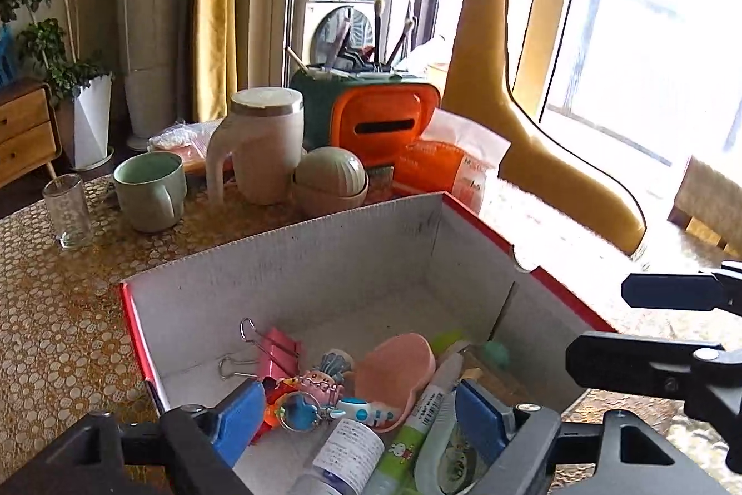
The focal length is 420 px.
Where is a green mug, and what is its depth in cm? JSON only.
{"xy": [152, 189], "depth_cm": 39.9}
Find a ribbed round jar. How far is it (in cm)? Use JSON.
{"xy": [332, 175], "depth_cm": 44.9}
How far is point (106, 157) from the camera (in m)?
1.563
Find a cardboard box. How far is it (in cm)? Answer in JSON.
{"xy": [310, 272], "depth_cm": 33.0}
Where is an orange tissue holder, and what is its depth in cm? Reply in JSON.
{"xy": [377, 125], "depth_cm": 53.8}
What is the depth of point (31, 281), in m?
0.367
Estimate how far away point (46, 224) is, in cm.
44.6
